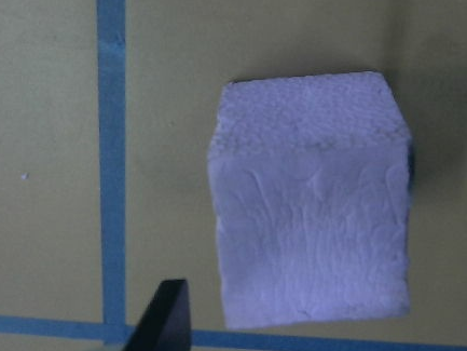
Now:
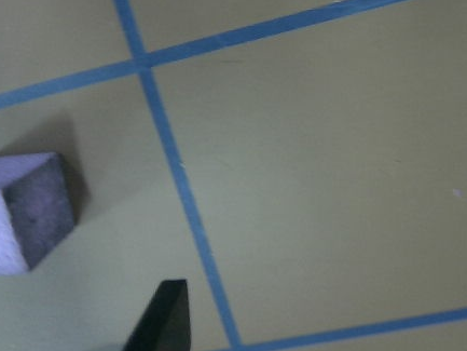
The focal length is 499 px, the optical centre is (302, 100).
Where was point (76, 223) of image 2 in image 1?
out of view
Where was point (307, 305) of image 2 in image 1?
out of view
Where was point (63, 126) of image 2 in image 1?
out of view
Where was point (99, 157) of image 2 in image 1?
out of view
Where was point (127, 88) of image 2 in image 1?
out of view
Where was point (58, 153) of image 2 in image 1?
out of view
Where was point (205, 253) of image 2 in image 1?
out of view
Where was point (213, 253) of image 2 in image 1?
out of view
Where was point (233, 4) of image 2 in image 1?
out of view
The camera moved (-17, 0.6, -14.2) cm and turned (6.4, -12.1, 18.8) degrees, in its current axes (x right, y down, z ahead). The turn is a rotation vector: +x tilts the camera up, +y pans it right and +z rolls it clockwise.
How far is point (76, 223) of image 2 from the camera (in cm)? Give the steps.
In image 1: out of view, so can't triangulate
Depth ≈ 38.0 cm
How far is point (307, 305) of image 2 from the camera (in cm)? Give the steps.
In image 1: out of view, so can't triangulate
Depth ≈ 38.7 cm
